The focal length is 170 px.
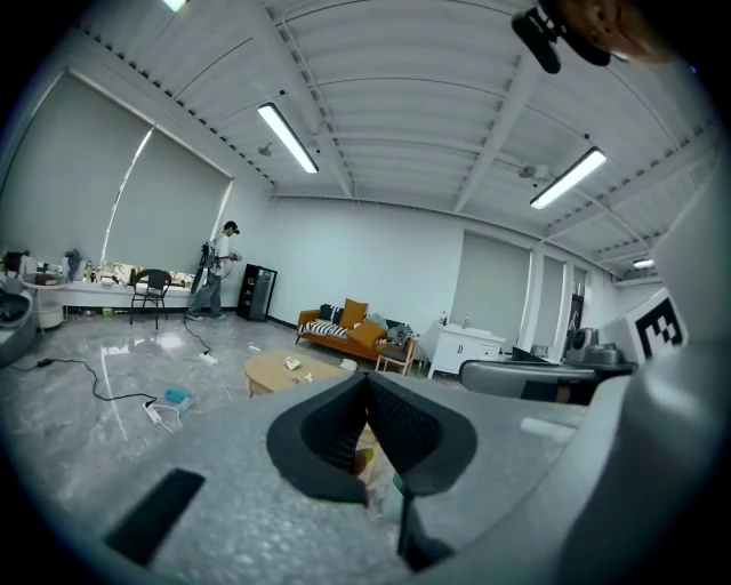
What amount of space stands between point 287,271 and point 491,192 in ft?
12.736

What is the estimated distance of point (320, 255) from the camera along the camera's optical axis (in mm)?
3192

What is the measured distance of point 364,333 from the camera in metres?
2.321

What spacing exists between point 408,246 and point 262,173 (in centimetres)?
333.8

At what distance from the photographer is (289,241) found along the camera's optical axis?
3.328 m

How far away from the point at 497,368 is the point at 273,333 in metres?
3.163

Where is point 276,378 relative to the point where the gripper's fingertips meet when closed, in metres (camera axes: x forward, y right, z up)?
(0.731, -0.501, -0.472)

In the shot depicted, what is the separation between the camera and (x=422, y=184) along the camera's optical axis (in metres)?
2.512

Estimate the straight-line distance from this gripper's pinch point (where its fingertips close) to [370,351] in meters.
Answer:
2.246

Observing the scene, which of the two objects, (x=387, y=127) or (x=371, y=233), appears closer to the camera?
(x=387, y=127)

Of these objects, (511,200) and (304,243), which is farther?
(304,243)

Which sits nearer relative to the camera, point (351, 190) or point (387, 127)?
point (387, 127)

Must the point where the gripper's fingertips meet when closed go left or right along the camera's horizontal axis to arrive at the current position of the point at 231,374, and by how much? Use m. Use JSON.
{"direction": "left", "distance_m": 1.272}

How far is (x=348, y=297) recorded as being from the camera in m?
3.032

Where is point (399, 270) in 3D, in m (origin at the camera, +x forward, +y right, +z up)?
(2.928, 0.594, 0.266)

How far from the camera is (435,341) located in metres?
2.402

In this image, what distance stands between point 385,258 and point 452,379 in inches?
88.82

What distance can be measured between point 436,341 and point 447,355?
260 mm

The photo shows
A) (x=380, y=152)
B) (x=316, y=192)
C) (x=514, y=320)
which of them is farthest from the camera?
(x=316, y=192)

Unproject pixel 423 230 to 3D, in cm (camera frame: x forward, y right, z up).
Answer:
(291.6, 104.4, 99.1)

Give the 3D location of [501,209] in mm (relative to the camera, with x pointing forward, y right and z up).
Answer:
(2409, 2406, 1333)

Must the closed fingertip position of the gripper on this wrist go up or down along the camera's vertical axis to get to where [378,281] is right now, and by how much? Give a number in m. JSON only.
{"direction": "up", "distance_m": 0.123}

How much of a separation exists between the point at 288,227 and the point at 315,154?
5.344ft

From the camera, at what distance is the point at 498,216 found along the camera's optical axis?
2522mm

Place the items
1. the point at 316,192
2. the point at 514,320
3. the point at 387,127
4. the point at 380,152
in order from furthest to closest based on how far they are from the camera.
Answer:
the point at 316,192, the point at 514,320, the point at 380,152, the point at 387,127

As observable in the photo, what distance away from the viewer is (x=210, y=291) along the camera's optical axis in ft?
7.412

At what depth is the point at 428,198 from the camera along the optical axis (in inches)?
109.95
